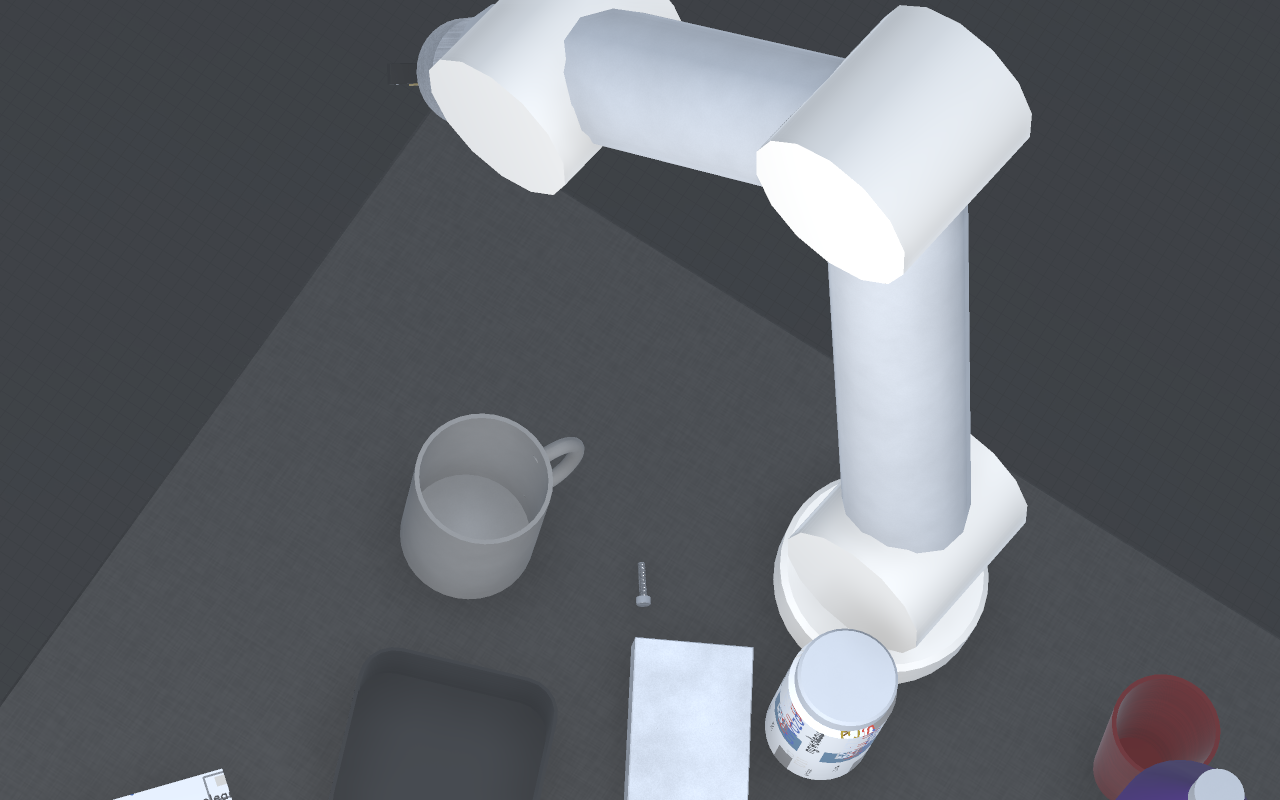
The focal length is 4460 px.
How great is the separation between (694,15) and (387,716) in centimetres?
127.0

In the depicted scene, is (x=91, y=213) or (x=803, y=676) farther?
(x=91, y=213)

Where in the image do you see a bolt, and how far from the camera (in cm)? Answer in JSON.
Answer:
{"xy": [642, 596], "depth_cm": 292.2}

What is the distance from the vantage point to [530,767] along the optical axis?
2.88 meters

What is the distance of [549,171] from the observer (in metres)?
2.62

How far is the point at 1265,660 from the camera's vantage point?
2.98m

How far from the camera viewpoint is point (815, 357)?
118.53 inches

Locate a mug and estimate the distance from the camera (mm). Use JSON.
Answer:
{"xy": [480, 503], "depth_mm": 2936}

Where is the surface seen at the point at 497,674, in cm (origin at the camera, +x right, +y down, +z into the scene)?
(-9.1, 17.5, 284.8)

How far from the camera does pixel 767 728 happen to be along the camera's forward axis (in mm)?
2895

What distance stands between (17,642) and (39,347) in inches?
10.42

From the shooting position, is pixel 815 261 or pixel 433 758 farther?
pixel 815 261

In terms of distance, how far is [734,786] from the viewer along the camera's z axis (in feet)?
9.41

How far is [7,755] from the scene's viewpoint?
2.83 m

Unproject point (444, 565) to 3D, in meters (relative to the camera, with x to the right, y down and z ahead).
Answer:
(-0.126, 0.106, 2.866)

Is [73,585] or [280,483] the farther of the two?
[73,585]

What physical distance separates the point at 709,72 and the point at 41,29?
1.50 m

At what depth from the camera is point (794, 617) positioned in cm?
290.8

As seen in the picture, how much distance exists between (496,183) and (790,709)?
1.451ft
